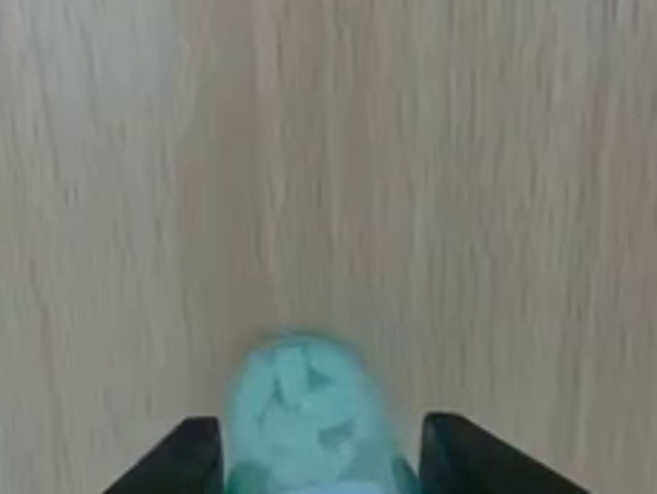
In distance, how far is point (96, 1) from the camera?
0.410 ft

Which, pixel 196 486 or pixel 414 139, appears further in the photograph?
pixel 414 139

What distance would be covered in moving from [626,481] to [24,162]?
4.00 inches

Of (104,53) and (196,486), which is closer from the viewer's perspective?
(196,486)

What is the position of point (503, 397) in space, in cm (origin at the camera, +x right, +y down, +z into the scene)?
(2.6, 2.2, 14.0)

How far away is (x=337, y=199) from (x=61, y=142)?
0.131ft

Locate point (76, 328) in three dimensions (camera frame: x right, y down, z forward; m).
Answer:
(-0.038, 0.012, 0.137)

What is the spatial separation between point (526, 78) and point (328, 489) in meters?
0.067

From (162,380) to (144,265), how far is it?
18 millimetres

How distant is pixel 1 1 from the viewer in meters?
0.125

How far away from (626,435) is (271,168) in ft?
0.216

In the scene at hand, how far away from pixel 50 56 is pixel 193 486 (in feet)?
0.233

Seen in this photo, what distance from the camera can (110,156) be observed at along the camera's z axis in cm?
13.1

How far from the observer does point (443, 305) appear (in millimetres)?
135

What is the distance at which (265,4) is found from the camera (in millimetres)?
124

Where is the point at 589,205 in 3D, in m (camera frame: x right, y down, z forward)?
(0.035, -0.006, 0.132)

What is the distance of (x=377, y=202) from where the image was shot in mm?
132

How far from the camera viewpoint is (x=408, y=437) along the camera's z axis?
142 mm

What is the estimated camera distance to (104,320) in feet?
0.449

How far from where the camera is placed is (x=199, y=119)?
5.09 inches
